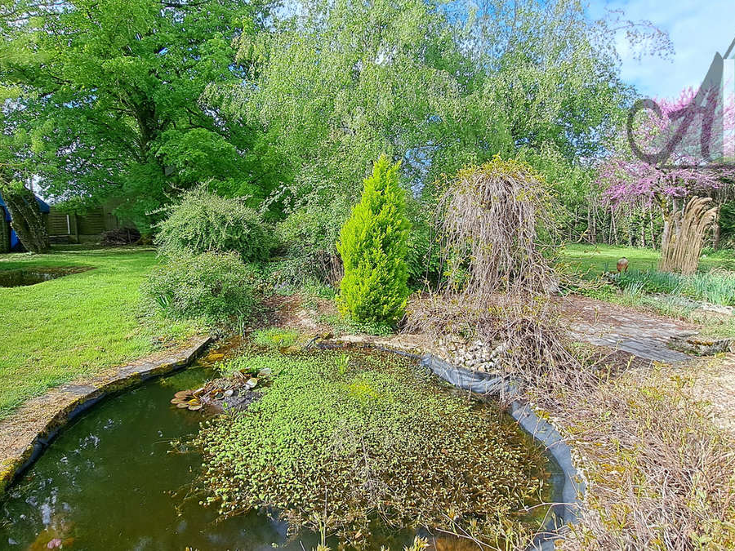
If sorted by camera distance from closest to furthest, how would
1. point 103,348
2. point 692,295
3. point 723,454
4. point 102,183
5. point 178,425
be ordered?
point 723,454
point 178,425
point 103,348
point 692,295
point 102,183

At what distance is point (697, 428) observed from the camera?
239 cm

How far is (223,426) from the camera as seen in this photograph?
10.7ft

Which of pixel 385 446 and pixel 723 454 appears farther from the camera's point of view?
pixel 385 446

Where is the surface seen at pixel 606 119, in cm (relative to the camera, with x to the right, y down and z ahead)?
(458, -302, 791)

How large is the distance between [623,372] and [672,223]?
10.0m

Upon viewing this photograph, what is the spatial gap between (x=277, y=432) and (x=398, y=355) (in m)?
2.10

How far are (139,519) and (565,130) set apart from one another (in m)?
8.99

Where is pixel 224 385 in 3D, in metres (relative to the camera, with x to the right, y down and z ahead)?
(-1.46, 1.12, 3.87)

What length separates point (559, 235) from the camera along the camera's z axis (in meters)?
3.99

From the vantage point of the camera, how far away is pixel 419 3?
662 centimetres

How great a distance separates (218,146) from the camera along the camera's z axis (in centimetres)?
977

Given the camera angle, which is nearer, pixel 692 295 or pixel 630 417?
pixel 630 417

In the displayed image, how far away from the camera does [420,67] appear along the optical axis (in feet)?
21.6

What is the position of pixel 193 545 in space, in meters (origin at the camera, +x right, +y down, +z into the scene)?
(-0.97, 1.50, 2.11)

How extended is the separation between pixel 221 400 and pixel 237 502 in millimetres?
1406

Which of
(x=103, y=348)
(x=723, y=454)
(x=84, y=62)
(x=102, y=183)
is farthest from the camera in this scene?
(x=102, y=183)

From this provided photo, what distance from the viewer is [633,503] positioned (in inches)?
73.0

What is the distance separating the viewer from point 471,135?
7004mm

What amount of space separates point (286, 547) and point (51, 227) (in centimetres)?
1832

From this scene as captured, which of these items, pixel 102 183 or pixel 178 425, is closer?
pixel 178 425

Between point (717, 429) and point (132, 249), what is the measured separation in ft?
51.7

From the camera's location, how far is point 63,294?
6503 millimetres
